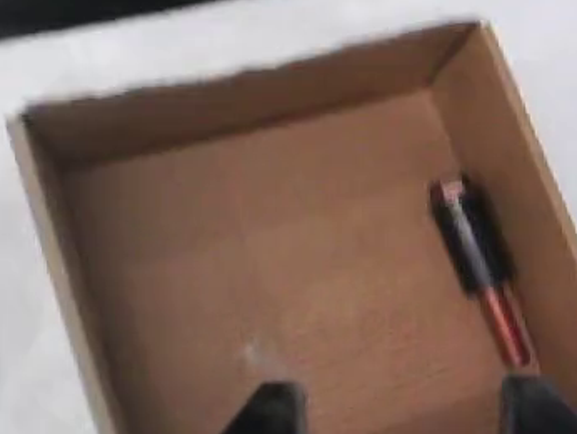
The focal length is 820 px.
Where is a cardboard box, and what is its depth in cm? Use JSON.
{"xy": [237, 231], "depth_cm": 28.1}
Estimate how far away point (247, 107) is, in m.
0.276
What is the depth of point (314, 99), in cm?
29.0
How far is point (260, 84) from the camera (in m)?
0.261
